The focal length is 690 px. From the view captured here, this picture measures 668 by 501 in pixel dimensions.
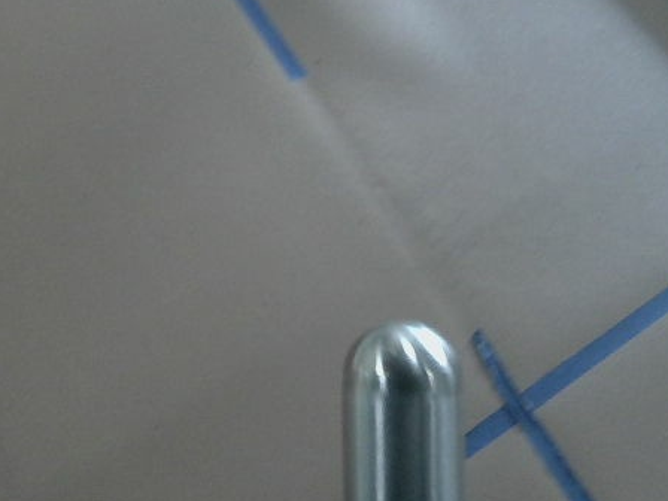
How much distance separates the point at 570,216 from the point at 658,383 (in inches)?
3.77

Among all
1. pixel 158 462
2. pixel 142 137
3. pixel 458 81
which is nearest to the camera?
pixel 158 462

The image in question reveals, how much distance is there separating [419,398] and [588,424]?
240 millimetres

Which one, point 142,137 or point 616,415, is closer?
point 616,415

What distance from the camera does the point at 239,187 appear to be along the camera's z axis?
364 millimetres

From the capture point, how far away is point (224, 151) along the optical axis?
0.37 meters

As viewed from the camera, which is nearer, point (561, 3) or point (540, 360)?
point (540, 360)

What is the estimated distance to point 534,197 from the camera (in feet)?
1.23

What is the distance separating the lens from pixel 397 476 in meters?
0.12

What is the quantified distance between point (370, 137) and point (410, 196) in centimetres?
4.1

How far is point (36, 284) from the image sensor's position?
336 mm

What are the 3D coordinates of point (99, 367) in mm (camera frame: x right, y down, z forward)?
(-107, 54, 323)

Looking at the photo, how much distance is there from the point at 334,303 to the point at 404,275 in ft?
0.13

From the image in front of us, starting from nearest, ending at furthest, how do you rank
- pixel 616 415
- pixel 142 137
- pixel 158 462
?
pixel 158 462, pixel 616 415, pixel 142 137

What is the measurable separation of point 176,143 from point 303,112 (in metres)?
0.07

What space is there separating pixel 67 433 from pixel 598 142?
12.41 inches

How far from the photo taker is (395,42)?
1.343 ft

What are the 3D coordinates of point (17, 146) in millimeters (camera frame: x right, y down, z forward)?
(-164, -54, 363)

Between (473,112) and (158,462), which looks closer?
(158,462)

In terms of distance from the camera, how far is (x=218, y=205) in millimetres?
359

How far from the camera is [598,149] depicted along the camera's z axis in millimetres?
391

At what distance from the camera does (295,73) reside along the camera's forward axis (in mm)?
395

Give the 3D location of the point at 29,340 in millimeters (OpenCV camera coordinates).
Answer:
(-140, 41, 325)
